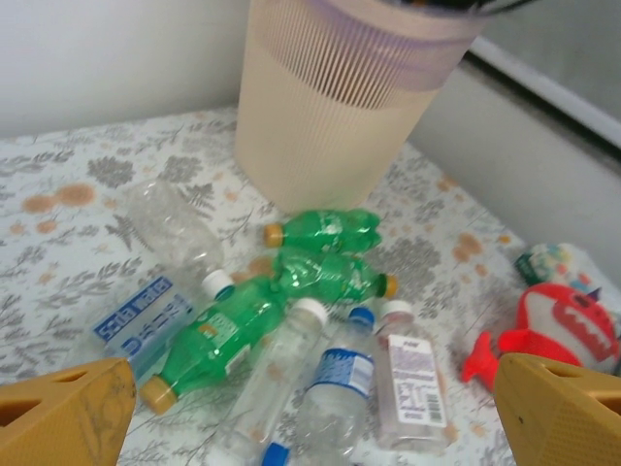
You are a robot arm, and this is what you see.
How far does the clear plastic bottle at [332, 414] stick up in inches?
I'd say 2.2 inches.
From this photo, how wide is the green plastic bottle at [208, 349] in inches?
It's about 2.2 inches across.
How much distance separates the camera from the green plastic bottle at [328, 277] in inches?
About 17.2 inches.
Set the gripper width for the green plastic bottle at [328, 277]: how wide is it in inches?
Just about 2.3 inches.
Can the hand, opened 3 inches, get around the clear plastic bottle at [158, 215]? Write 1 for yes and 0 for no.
1
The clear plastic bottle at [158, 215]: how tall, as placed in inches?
Its top is 1.7 inches up.
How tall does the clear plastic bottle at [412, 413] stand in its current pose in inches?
I'd say 1.7 inches.
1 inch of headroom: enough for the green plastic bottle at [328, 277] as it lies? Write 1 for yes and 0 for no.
0
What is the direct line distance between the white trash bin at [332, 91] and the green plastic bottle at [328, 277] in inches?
~8.0 inches
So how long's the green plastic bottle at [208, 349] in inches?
I make the green plastic bottle at [208, 349] about 6.6 inches.
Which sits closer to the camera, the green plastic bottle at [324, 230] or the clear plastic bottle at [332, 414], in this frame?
Should be the clear plastic bottle.
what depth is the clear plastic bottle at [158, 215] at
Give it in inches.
The depth is 19.1 inches.
